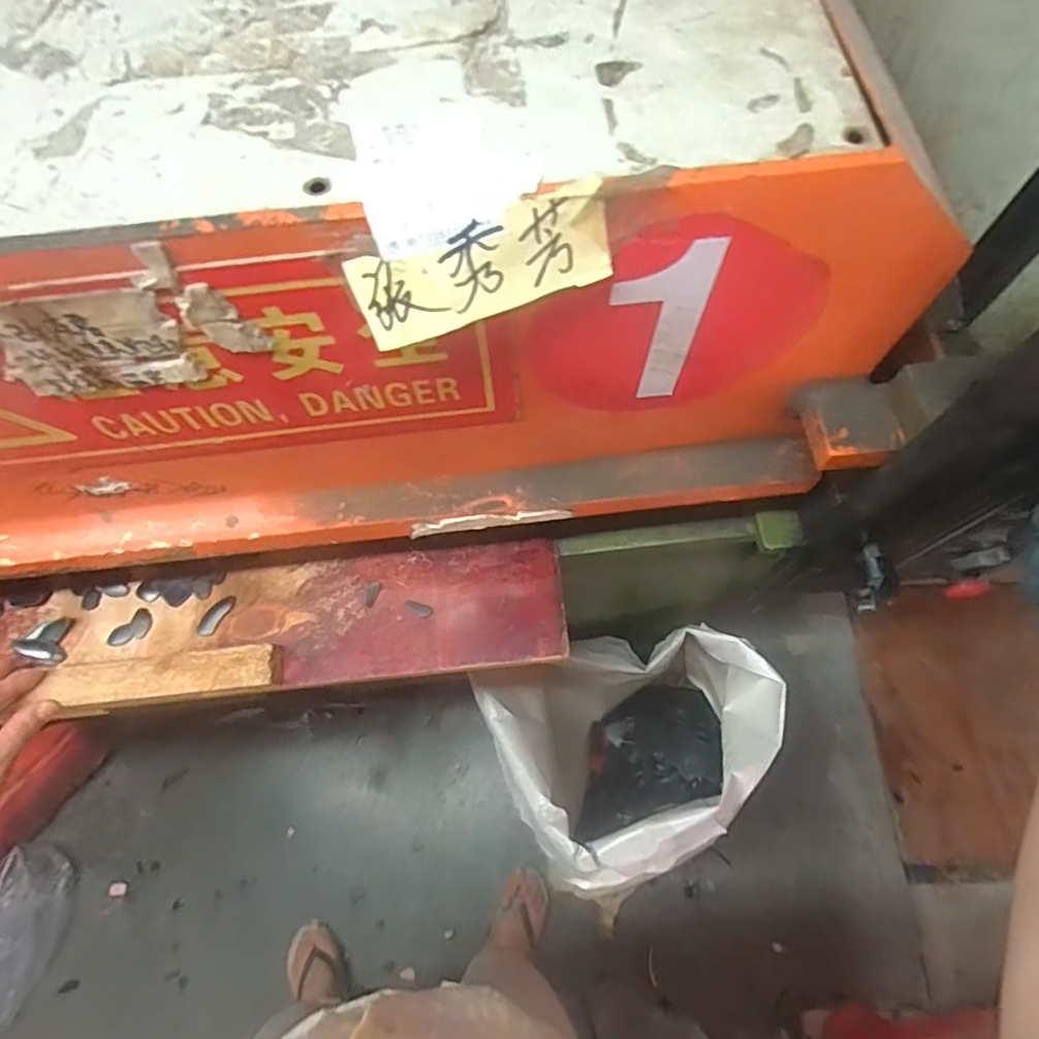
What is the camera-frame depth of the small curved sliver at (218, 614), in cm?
51.1
